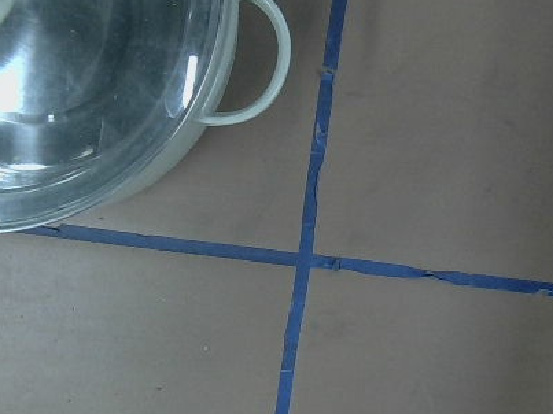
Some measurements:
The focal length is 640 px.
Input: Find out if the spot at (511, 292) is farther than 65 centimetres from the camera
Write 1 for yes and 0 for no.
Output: 0
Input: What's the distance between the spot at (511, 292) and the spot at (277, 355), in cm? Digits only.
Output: 17.8
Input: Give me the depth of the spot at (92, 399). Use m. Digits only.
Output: 0.465
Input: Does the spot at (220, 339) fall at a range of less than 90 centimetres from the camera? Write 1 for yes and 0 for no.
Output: 1
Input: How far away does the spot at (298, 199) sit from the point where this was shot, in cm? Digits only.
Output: 45.6
